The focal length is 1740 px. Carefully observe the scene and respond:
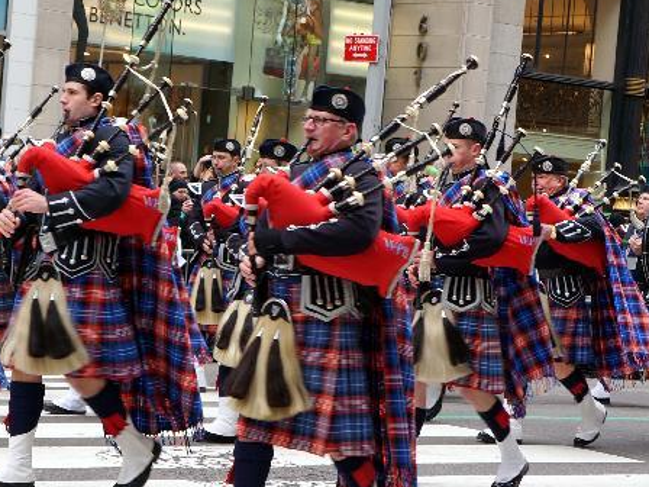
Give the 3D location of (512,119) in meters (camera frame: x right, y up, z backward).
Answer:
(2.65, 1.75, -24.83)

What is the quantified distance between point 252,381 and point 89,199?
1.32 metres

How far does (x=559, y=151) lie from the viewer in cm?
2573

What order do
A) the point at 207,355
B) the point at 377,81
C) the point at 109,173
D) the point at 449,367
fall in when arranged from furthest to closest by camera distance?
the point at 377,81
the point at 207,355
the point at 449,367
the point at 109,173

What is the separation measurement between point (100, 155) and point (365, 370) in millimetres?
1581

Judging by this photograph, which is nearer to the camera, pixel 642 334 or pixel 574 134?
pixel 642 334

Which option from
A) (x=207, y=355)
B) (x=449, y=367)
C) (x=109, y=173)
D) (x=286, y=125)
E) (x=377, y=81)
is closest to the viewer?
(x=109, y=173)

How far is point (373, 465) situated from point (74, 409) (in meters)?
4.48

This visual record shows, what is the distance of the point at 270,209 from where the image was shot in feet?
20.4

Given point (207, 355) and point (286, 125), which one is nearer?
point (207, 355)

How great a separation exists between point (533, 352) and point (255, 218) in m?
3.36

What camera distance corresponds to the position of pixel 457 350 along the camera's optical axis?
859 cm

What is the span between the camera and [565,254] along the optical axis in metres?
11.1

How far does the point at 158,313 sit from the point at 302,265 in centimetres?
142

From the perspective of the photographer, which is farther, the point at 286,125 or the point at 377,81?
the point at 286,125

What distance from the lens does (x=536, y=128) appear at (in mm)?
25498

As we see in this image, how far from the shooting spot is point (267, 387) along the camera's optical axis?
614 cm

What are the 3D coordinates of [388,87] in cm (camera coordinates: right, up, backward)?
(90, 218, -2439)

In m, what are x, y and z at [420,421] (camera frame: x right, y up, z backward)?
(0.51, -0.94, -9.27)

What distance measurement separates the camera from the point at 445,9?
2391cm

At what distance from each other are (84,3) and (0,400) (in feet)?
30.8

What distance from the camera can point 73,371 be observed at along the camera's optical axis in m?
7.19

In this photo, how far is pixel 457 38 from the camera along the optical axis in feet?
77.7
